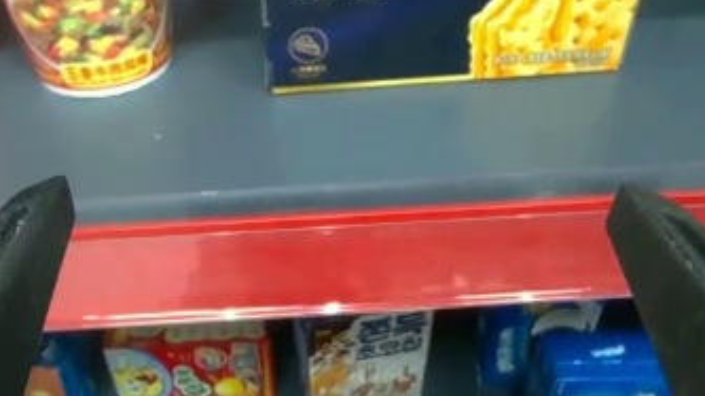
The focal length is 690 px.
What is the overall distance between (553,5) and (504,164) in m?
0.08

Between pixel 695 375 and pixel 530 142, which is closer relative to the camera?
pixel 695 375

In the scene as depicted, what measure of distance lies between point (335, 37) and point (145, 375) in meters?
0.44

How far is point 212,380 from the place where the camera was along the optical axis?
2.113ft

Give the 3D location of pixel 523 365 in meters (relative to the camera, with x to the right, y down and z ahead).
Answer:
(0.161, 0.159, 0.668)

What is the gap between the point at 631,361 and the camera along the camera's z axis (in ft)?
1.87

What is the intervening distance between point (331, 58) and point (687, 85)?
16.4 cm

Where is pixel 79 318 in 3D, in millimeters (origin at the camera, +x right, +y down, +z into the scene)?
(-107, 47, 263)

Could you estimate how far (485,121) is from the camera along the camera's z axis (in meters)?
0.31

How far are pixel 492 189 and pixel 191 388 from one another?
1.519 ft

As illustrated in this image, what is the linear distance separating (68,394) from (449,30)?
0.48 metres

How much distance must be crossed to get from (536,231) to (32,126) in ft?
0.72

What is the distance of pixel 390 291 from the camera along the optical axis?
27.5 centimetres

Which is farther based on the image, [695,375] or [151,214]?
[151,214]

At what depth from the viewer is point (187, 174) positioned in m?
0.28

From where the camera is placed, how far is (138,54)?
31.5 centimetres

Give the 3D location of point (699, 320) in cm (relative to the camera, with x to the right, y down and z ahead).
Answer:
(4.8, 1.7, 10.2)

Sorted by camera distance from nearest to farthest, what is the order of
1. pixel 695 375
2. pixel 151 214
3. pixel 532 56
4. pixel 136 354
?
pixel 695 375 < pixel 151 214 < pixel 532 56 < pixel 136 354

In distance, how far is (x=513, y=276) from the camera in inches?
11.02

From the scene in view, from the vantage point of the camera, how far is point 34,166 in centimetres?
28.0

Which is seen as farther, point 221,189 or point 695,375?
point 221,189

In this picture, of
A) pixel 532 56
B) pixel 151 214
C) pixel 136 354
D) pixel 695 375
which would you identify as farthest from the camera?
pixel 136 354

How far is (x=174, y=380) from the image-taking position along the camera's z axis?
639mm
